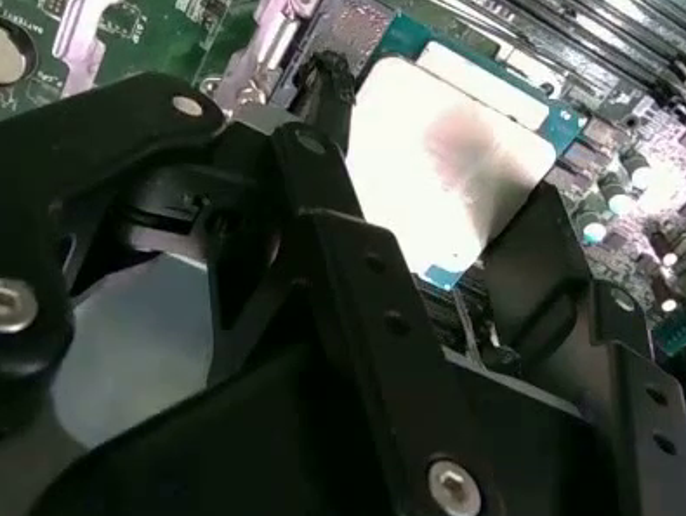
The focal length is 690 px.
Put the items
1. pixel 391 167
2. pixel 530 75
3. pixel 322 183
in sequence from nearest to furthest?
pixel 322 183 → pixel 391 167 → pixel 530 75

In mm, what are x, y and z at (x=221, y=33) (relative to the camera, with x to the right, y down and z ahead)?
(-39, -72, 218)

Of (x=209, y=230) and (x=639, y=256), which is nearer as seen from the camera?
(x=209, y=230)

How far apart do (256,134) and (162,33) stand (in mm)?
121

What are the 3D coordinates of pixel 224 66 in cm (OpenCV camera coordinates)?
(-3.9, -6.3, 22.5)

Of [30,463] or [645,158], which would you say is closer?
[30,463]

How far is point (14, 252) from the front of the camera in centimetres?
7.1

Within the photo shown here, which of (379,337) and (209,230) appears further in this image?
(209,230)

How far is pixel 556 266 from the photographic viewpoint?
133 millimetres

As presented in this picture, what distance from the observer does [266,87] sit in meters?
0.224

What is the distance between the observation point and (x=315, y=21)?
20.9 centimetres

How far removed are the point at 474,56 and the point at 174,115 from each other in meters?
0.066

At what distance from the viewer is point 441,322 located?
10.89 inches

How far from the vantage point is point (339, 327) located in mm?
79

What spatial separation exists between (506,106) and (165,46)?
0.128 meters

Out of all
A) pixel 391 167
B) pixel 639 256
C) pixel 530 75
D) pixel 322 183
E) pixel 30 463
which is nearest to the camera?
pixel 30 463

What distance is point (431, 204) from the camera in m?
0.154

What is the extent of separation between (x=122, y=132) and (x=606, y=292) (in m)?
0.086

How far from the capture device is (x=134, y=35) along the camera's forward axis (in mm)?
221

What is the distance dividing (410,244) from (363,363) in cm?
8.9

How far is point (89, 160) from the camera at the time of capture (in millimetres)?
87

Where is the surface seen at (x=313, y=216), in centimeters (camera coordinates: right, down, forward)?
(-0.4, -0.6, 9.3)

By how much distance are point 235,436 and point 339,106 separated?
0.080m
